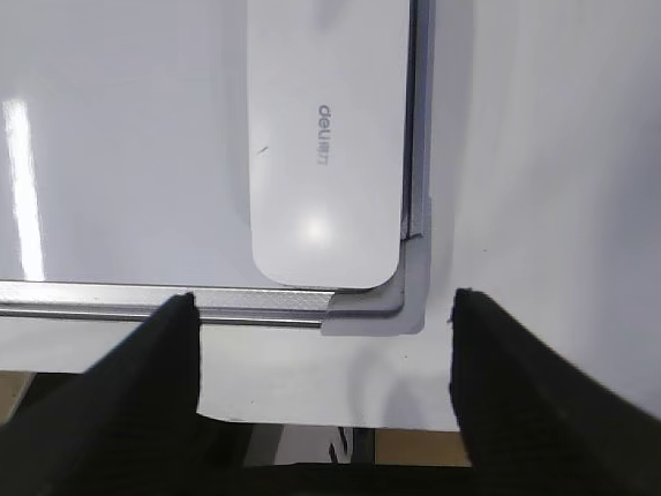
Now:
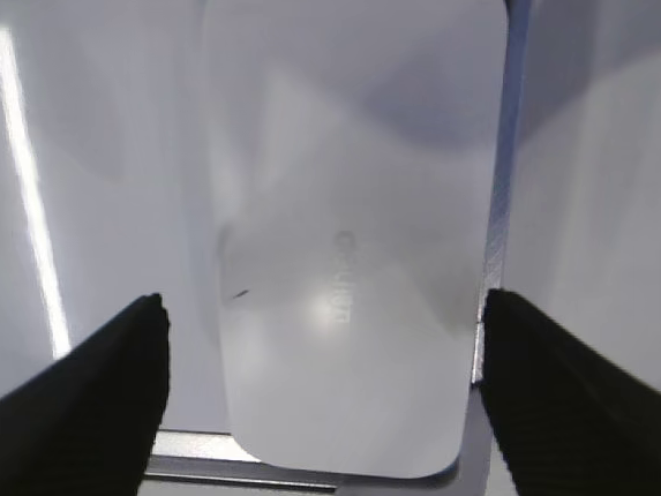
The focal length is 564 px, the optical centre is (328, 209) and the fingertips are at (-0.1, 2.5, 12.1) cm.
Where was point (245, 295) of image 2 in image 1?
[265, 151]
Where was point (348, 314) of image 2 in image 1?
[327, 157]
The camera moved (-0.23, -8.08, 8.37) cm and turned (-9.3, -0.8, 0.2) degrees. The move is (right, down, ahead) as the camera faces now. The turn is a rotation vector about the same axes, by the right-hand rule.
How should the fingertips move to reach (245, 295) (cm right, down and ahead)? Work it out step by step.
In image 1: (265, 151)
Lens distortion: small
With the camera's turn undone = (265, 151) rotated by (9.3, 0.8, -0.2) degrees = (271, 56)
Shift in y = 56 - 295 = -239 px
Pixels from centre = 56 - 209 = -153 px
Depth = (focal length * move down - pixels from centre * move ahead) / shift = (564 * (-8.08) - (-153) * 8.37) / (-239) = (-4557.12 - (-1280.61)) / (-239) = -3276.51 / (-239) = 13.7 cm
Right of the camera = (x - centre x) * depth / focal length = (245 - 328) * 13.7 / 564 = -2.0 cm
Down from the camera = (y - centre y) * depth / focal length = (295 - 209) * 13.7 / 564 = 2.1 cm
From the fingertips = (right, down, depth) - fingertips = (-2.0, 2.1, 13.7) - (-0.1, 2.5, 12.1) = (-1.9, -0.4, 1.6) cm
Between the fingers? no
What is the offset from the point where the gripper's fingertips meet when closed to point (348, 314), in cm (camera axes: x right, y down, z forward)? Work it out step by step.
In image 1: (327, 157)
Lens distortion: small
With the camera's turn undone = (327, 157) rotated by (9.3, 0.8, -0.2) degrees = (335, 62)
Shift in y = 62 - 314 = -252 px
Pixels from centre = 62 - 209 = -147 px
Depth = (focal length * move down - pixels from centre * move ahead) / shift = (564 * (-8.08) - (-147) * 8.37) / (-252) = (-4557.12 - (-1230.39)) / (-252) = -3326.73 / (-252) = 13.2 cm
Right of the camera = (x - centre x) * depth / focal length = (348 - 328) * 13.2 / 564 = 0.5 cm
Down from the camera = (y - centre y) * depth / focal length = (314 - 209) * 13.2 / 564 = 2.5 cm
From the fingertips = (right, down, depth) - fingertips = (0.5, 2.5, 13.2) - (-0.1, 2.5, 12.1) = (0.6, 0.0, 1.1) cm
Between the fingers? maybe
